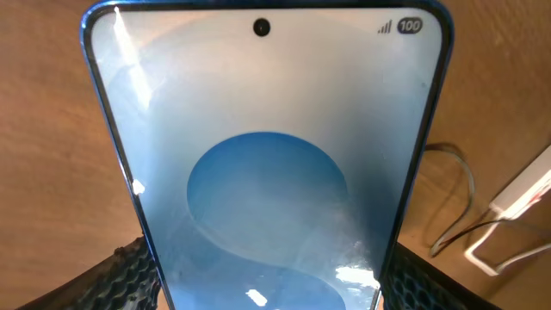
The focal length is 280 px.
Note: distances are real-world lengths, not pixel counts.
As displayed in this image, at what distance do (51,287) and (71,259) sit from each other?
4.0 cm

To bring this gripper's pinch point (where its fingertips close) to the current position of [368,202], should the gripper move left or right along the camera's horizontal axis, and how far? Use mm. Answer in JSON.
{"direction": "right", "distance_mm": 26}

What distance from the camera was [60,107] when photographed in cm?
19.0

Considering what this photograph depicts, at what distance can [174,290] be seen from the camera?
94 millimetres

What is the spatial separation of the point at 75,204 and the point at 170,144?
21.7 centimetres

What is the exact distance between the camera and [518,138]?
0.388m

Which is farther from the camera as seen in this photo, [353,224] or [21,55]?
[21,55]

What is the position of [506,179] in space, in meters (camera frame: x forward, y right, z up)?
(0.437, 0.365, -0.038)

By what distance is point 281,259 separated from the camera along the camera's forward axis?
8.6 centimetres

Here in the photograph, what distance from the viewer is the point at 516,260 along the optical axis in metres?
0.644

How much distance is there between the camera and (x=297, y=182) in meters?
0.073

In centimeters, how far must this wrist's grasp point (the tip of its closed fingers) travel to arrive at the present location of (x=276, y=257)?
1.0

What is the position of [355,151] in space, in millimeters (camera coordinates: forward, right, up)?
(68, 19, 1)

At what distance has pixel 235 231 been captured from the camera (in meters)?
0.081

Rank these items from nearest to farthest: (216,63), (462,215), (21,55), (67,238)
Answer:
1. (216,63)
2. (21,55)
3. (67,238)
4. (462,215)

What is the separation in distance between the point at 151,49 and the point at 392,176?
0.064 metres

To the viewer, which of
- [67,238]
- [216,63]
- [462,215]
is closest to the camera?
[216,63]

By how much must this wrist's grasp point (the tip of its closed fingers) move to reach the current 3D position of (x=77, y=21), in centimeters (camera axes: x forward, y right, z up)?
(7.4, -12.1, 11.6)

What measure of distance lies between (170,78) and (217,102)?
11mm

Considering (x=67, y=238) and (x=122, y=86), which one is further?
(x=67, y=238)

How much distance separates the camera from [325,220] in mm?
78

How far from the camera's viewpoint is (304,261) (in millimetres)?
86

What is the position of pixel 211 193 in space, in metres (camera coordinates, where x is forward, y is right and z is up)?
(0.075, -0.017, -0.010)

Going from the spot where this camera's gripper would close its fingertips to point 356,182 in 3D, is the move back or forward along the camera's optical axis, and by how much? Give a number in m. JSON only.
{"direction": "back", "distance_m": 0.023}

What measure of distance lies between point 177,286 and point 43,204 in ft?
0.650

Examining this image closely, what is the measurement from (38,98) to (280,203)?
19.8cm

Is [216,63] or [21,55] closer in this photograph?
[216,63]
